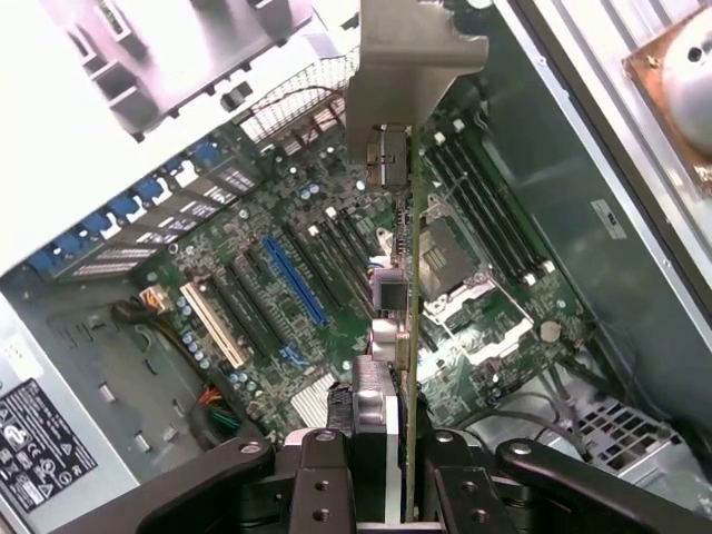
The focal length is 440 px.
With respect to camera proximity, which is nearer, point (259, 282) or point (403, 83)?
point (403, 83)

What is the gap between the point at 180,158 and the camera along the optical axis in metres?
0.278

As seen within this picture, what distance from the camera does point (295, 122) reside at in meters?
0.360

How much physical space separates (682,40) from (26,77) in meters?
0.606

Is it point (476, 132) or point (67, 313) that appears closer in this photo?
point (67, 313)

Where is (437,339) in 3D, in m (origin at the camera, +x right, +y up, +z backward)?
(0.075, -0.061, -0.398)

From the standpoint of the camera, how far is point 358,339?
15.65 inches

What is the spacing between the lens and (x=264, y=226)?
0.393 metres

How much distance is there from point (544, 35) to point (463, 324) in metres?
0.239

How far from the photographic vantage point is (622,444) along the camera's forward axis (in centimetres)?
35.6

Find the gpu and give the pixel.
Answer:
(407,290)

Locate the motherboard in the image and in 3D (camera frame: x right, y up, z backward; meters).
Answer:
[278,221], at (-0.068, 0.045, -0.393)

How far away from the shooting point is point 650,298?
0.938 feet

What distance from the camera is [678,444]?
13.03 inches

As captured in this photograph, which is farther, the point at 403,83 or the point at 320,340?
the point at 320,340

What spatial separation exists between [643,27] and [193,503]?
20.86 inches

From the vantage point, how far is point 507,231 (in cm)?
39.4

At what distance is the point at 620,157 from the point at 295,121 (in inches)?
9.33

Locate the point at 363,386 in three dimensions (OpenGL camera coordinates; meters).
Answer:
(0.002, -0.033, -0.127)
